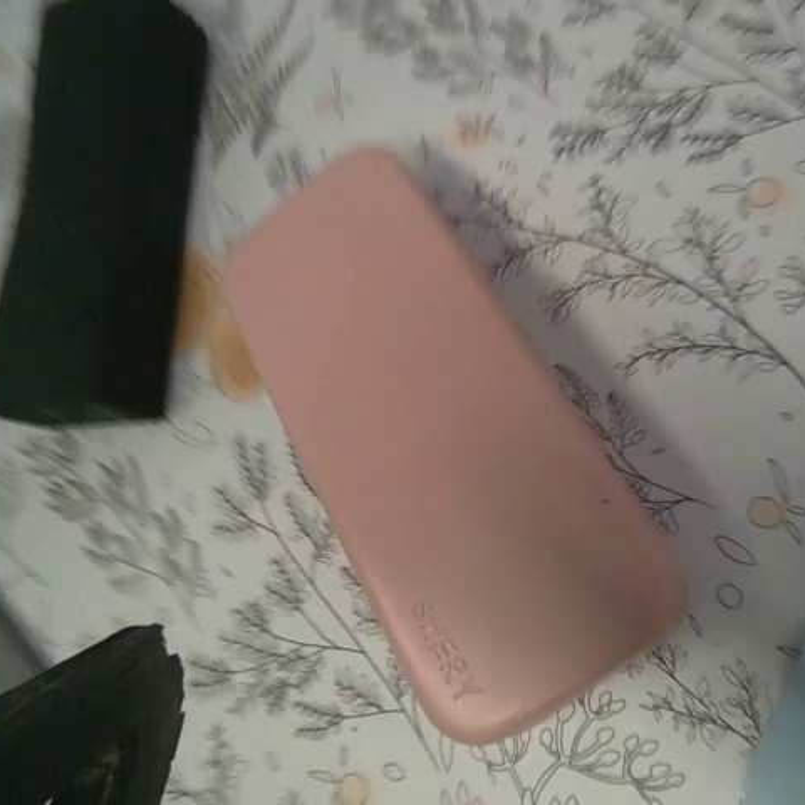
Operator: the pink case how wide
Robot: 69 millimetres
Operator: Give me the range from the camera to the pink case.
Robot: 170 millimetres
